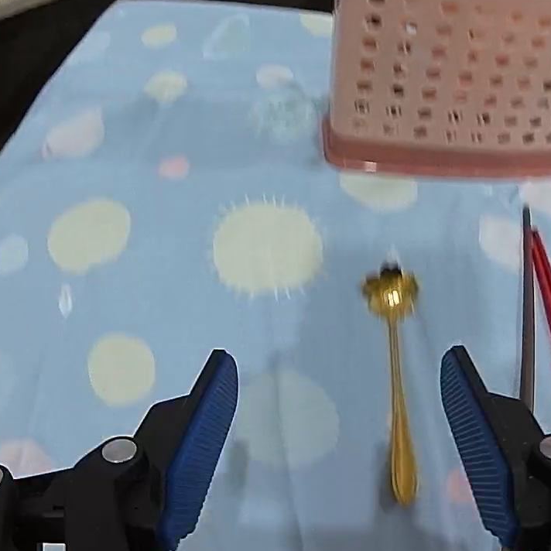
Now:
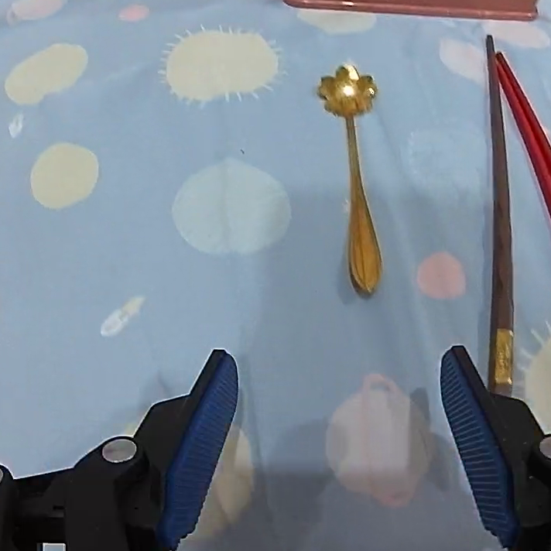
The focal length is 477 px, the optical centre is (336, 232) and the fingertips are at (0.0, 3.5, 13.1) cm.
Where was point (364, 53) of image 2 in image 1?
[406, 238]
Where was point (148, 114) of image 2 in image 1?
[197, 304]
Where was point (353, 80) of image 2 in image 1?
[397, 283]
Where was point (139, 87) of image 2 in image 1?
[186, 267]
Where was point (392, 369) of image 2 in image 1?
out of view
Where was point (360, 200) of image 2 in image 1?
[400, 414]
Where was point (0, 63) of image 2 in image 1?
[40, 213]
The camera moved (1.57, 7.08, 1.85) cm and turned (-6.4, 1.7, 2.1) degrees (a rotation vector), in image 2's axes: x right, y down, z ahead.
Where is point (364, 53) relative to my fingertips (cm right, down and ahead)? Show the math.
In image 1: (406, 238)
Lens distortion: too large to triangulate
Depth ~ 25.4 cm
Right of the camera ~ 1.5 cm
Down from the camera ~ -10.1 cm
From the fingertips = (right, down, depth) - fingertips = (1.5, -10.1, 25.4) - (0.0, 3.5, 13.1) = (1.5, -13.6, 12.3) cm
Between the fingers? no
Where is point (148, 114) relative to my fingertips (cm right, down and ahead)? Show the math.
In image 1: (197, 304)
Lens distortion: too large to triangulate
Depth ~ 21.3 cm
Right of the camera ~ -9.1 cm
Down from the camera ~ -5.7 cm
From the fingertips = (right, down, depth) - fingertips = (-9.1, -5.7, 21.3) - (0.0, 3.5, 13.1) = (-9.1, -9.2, 8.2) cm
Between the fingers? no
